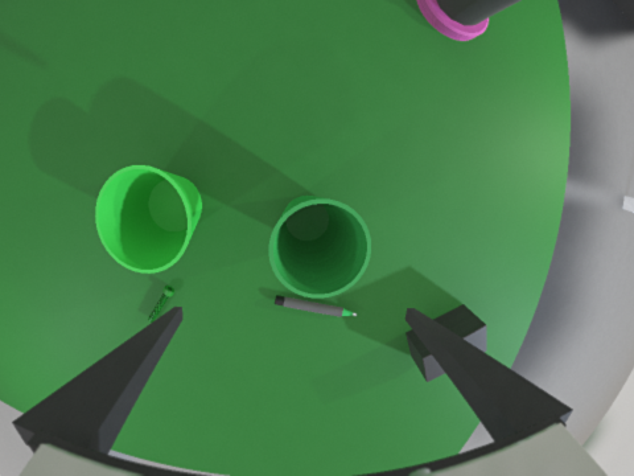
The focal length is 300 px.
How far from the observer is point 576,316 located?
4.438 feet

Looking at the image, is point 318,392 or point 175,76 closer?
point 175,76

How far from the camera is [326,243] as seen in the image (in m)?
0.272

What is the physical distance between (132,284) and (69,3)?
0.373 m

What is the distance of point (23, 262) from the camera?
25.9cm

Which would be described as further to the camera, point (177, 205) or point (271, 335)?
point (271, 335)

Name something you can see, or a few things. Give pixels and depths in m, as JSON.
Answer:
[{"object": "cup", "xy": [318, 247], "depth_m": 0.274}, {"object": "bolt", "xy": [161, 302], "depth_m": 0.287}, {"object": "box", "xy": [456, 323], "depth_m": 0.319}, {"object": "pen", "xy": [312, 306], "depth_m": 0.308}]

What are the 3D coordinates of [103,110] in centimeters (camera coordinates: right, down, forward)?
(-22.2, -13.8, 23.4)

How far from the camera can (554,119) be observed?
0.298 meters

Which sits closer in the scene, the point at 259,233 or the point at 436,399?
the point at 259,233

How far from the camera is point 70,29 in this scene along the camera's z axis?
0.644ft

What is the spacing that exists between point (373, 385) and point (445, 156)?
299mm

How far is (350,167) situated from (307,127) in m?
0.057

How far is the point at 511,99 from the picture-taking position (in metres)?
0.285

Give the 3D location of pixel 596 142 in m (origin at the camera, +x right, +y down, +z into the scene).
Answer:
(1.574, -0.512, 1.066)

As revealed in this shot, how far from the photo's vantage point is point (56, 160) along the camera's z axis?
9.34 inches

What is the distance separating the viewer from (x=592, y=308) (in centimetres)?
137.4

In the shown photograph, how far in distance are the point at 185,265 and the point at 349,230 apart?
0.178 m
